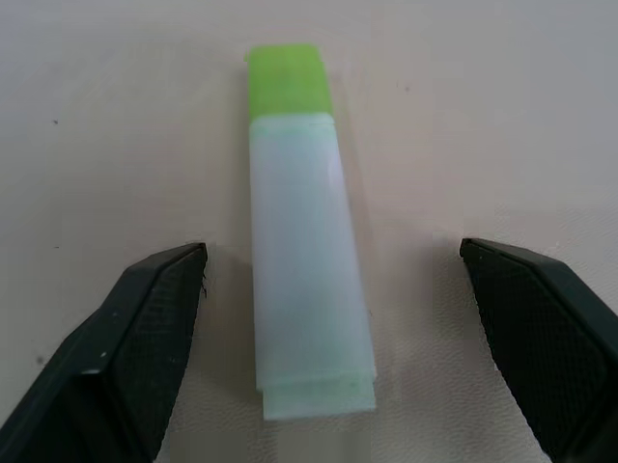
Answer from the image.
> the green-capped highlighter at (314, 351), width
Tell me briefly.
The real-world width of the green-capped highlighter at (314, 351) is close to 2.5 cm.
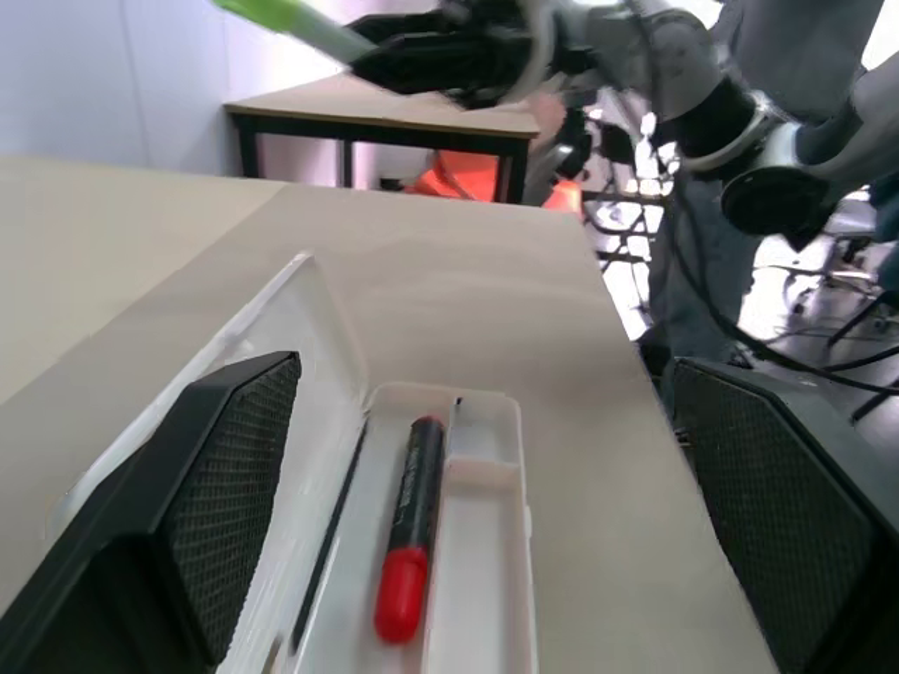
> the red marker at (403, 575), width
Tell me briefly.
The real-world width of the red marker at (403, 575) is close to 1.6 cm.
